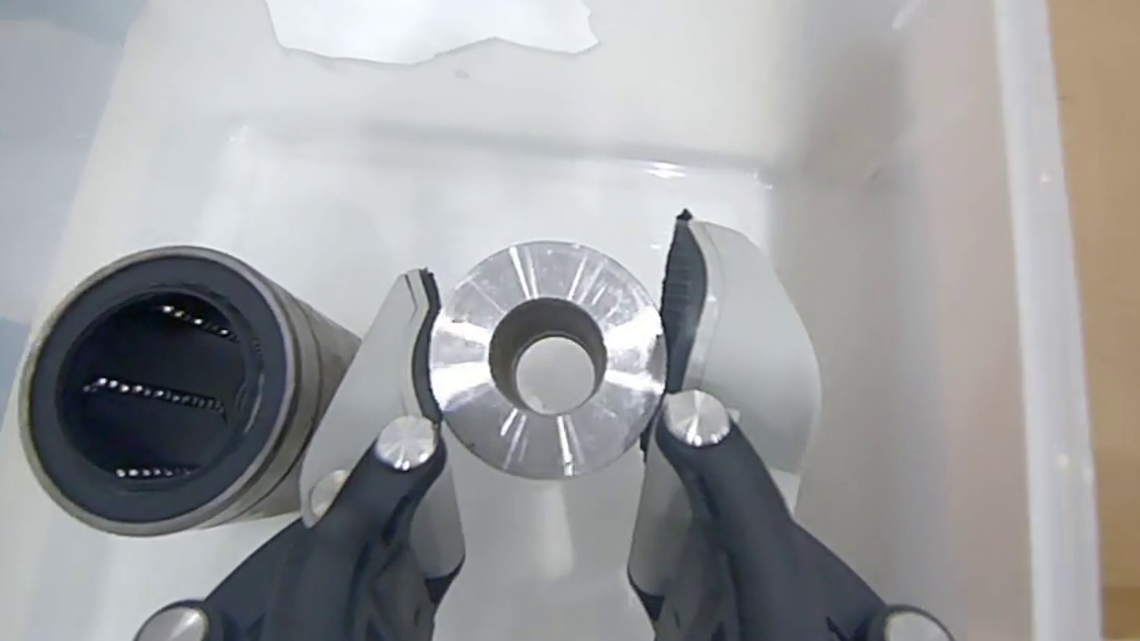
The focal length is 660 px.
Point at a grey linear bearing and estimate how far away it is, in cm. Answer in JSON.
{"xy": [296, 362], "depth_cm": 11.6}
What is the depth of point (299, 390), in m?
0.116
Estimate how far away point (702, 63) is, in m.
0.158
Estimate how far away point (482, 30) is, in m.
0.156
